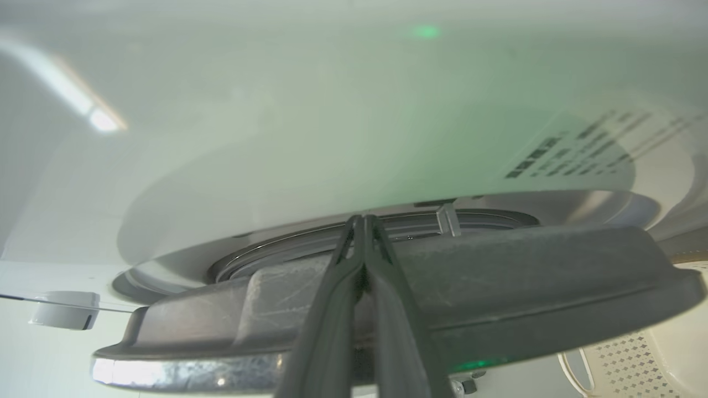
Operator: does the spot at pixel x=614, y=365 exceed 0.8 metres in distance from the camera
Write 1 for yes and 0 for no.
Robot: 0
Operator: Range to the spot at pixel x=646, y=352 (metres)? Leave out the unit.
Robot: 0.363
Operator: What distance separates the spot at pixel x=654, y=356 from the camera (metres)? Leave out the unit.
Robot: 0.360
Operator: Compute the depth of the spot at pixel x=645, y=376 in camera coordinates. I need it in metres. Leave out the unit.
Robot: 0.355
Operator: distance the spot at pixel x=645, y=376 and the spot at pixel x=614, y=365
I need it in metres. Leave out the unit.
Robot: 0.047
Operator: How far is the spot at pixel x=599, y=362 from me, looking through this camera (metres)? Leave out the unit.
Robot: 0.368
